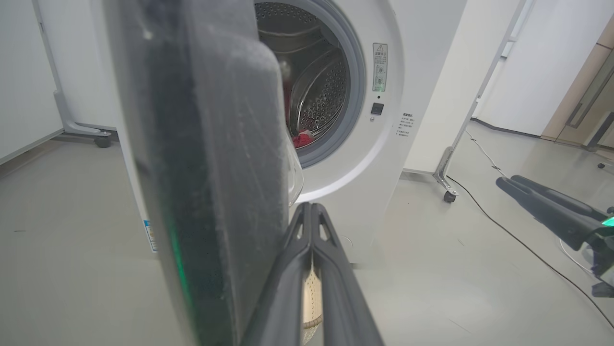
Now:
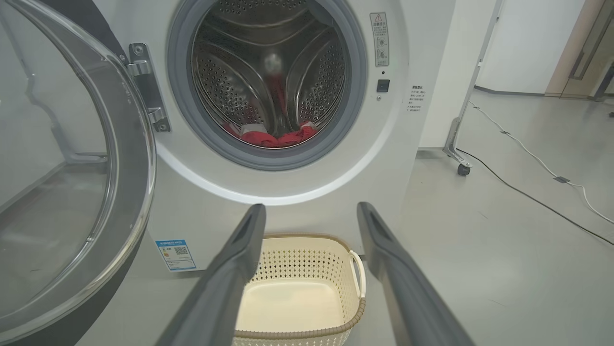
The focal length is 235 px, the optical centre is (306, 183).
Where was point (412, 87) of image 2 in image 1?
[403, 114]
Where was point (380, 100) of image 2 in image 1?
[373, 121]
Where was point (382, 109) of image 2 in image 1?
[373, 129]
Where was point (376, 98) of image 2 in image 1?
[369, 119]
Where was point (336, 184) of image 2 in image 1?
[322, 192]
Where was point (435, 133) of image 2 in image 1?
[427, 159]
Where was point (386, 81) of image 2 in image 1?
[381, 105]
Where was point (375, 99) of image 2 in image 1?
[369, 120]
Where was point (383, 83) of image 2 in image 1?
[378, 106]
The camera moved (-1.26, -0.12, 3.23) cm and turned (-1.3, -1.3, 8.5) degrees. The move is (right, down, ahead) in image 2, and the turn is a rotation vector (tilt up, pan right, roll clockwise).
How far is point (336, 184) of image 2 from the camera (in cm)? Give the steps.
In image 1: (322, 192)
Lens distortion: small
Corrected for the turn = (322, 192) rotated by (1.3, 1.3, -8.5) degrees = (328, 184)
Shift in x = 328 − 336 = -8 px, too small to triangulate
Depth ≈ 51.0 cm
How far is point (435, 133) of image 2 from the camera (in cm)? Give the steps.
In image 1: (427, 159)
Lens distortion: small
Corrected for the turn = (427, 159) rotated by (1.3, 1.3, -8.5) degrees = (429, 135)
Shift in x = 429 − 435 = -6 px, too small to triangulate
Depth ≈ 113.1 cm
